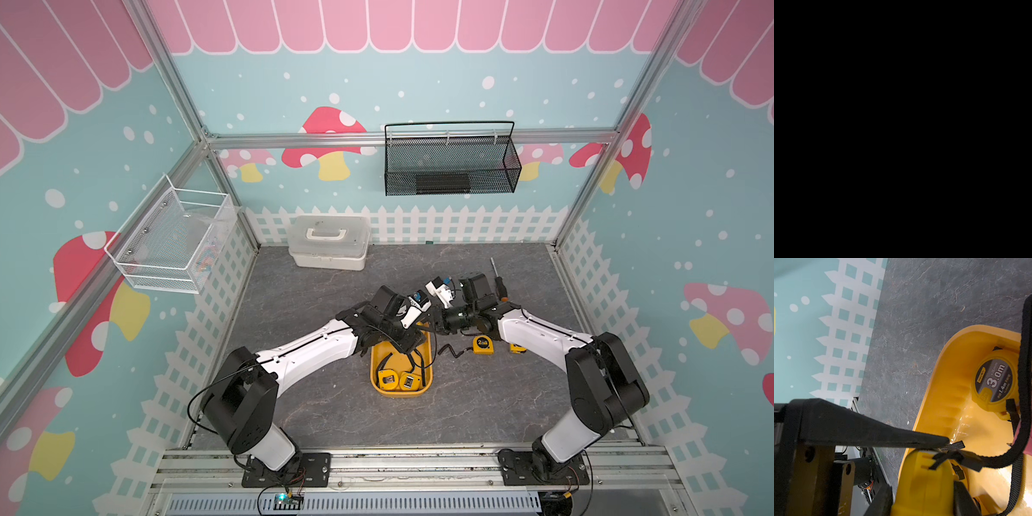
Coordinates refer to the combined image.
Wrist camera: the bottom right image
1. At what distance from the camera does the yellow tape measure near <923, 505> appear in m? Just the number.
0.076
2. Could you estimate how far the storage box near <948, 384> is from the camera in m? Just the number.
0.221
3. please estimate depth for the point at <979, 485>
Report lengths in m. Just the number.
0.212
